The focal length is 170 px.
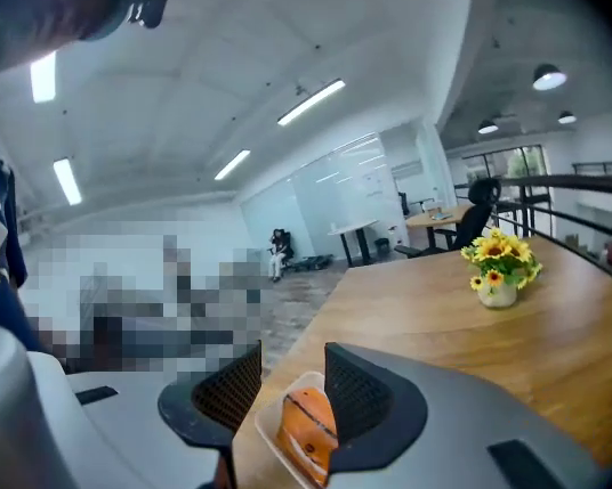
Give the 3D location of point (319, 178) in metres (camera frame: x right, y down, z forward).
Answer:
(0.306, -1.496, 3.804)

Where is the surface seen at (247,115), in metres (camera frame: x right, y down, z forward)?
(-1.159, -2.699, 3.029)

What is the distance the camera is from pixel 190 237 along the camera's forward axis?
394.4 centimetres

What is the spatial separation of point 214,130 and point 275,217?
259.6 cm

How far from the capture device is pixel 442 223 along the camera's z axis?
1.30 meters

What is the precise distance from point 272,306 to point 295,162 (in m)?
3.29

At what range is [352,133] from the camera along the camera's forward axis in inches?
125.90

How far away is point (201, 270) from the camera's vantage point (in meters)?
3.96

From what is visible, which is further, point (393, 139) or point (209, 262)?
point (209, 262)

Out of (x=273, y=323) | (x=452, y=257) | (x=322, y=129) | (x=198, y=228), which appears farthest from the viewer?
(x=198, y=228)

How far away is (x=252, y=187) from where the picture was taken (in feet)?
15.86

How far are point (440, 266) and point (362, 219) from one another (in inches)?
121.20

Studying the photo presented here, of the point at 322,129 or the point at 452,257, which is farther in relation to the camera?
the point at 322,129

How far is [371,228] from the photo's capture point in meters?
3.48

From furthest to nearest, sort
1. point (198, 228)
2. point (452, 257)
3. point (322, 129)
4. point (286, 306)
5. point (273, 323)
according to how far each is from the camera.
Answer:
1. point (198, 228)
2. point (322, 129)
3. point (286, 306)
4. point (273, 323)
5. point (452, 257)

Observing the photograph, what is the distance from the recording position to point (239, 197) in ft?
17.08

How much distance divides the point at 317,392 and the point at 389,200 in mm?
3570

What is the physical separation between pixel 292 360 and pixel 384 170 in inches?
140.97

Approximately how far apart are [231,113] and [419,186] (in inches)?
204.75

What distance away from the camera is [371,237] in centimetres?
353.0

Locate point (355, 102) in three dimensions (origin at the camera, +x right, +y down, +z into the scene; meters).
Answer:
(1.036, -2.875, 2.930)

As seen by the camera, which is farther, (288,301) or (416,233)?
(416,233)

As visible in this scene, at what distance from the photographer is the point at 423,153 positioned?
3.45m
